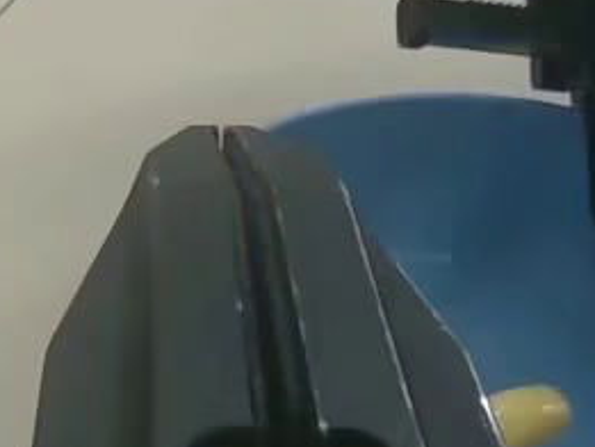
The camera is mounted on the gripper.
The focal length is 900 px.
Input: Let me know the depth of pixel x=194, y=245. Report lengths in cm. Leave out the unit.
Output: 7.1
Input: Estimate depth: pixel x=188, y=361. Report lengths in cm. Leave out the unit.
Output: 6.2
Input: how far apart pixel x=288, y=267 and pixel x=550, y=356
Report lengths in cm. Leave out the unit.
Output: 17.4
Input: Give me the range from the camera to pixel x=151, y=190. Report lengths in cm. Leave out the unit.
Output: 7.6
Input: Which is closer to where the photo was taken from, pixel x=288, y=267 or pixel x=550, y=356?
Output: pixel x=288, y=267
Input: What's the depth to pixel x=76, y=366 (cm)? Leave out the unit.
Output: 6.5
